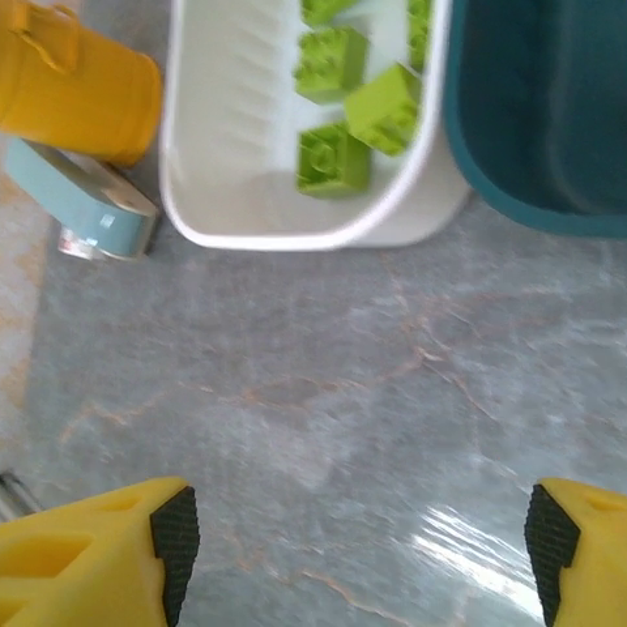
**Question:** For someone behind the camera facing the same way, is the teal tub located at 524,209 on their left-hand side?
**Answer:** no

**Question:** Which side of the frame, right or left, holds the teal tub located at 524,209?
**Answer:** right

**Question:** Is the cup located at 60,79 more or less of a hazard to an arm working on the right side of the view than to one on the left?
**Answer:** less

